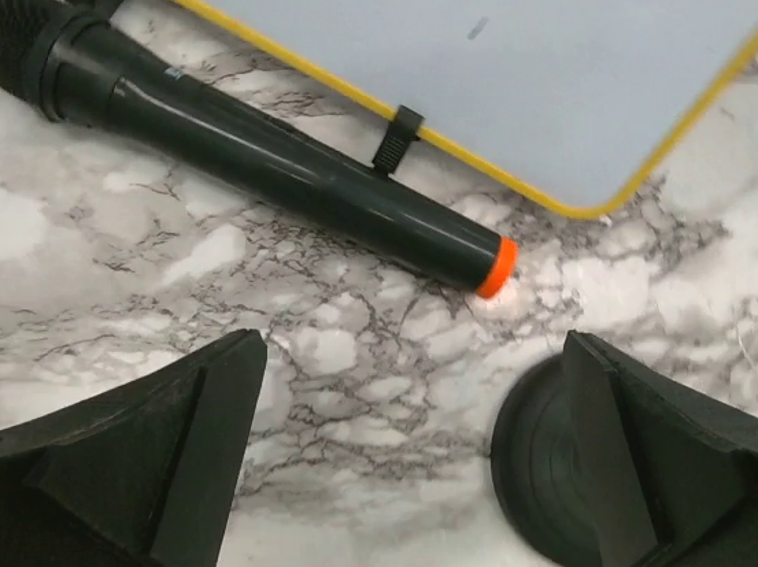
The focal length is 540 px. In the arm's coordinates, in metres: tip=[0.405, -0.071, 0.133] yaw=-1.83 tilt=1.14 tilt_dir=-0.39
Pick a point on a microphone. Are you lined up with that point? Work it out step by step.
Microphone: at (62, 58)
Spot straight below the gripper: (358, 374)
Error right in the image ≈ -0.124 m
Error up in the image ≈ 0.114 m
Image right, in the arm's axes = (cos(yaw), sin(yaw)) = (cos(-1.83), sin(-1.83)) = (-0.256, -0.967)
Image up, in the arm's axes = (-sin(yaw), cos(yaw)) = (0.967, -0.256)
Move = error right × image right + error up × image up = -0.124 × (-0.256, -0.967) + 0.114 × (0.967, -0.256) = (0.142, 0.091) m
Goal = tip + move = (0.405, -0.071) + (0.142, 0.091) = (0.547, 0.020) m
Distance to move = √(0.142² + 0.091²) = 0.169 m
Lined up (within 0.02 m)? 0.169 ≥ 0.02, so no
